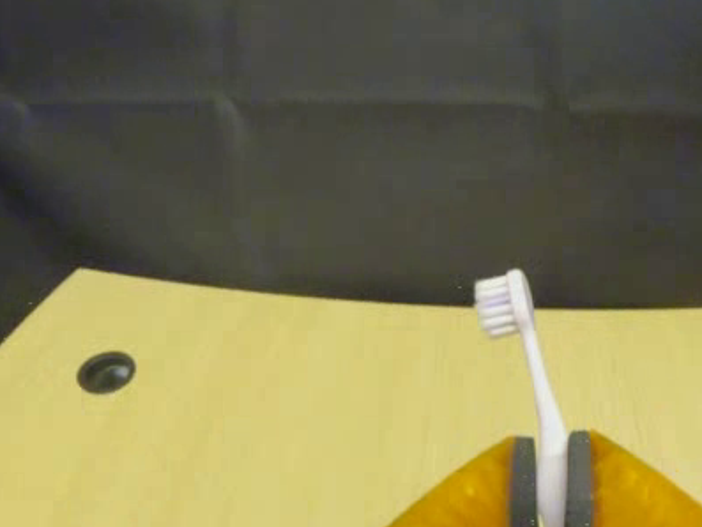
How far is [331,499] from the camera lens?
1.085 ft

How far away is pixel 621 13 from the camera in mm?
392

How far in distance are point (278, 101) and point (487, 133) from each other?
20.4cm

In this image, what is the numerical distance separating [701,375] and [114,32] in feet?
2.24

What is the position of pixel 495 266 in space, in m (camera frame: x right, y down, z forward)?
(0.141, 0.004, 0.543)

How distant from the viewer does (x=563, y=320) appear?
0.46m

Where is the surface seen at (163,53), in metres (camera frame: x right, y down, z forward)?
(-0.212, -0.232, 0.539)

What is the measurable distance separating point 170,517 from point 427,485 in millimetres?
169

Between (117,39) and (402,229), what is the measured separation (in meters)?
0.39

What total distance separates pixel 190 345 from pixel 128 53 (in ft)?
1.15

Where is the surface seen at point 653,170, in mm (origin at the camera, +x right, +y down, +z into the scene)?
(269, -92, 448)

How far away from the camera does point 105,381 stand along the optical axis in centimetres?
44.0

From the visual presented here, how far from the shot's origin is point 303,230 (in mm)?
586

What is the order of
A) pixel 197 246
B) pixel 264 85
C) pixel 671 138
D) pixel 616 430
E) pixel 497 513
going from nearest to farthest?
pixel 497 513
pixel 616 430
pixel 671 138
pixel 264 85
pixel 197 246

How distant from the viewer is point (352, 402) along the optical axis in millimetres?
407

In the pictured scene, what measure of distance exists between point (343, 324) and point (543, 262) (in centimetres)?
20.5

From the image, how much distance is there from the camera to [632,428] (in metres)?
0.34

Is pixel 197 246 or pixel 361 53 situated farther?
pixel 197 246

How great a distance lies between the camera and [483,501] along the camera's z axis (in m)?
0.11

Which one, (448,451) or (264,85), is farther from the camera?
(264,85)

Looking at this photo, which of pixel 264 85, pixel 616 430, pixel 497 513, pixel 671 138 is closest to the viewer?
pixel 497 513

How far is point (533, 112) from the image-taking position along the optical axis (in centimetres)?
45.9

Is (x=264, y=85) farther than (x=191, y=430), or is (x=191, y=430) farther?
(x=264, y=85)
